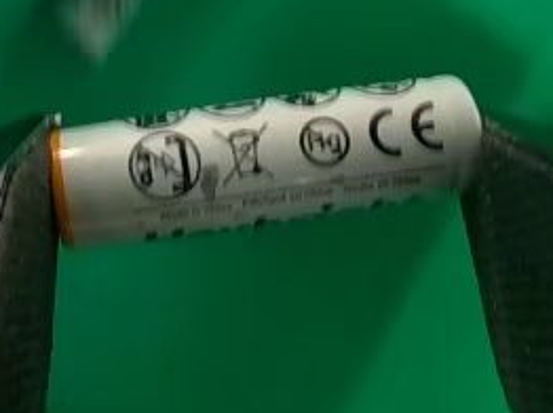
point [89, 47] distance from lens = 16 centimetres
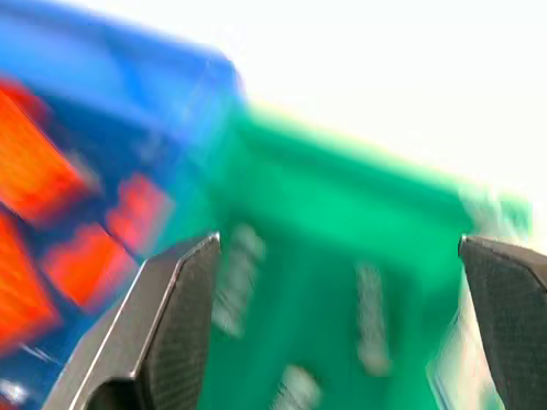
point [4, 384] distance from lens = 18 centimetres
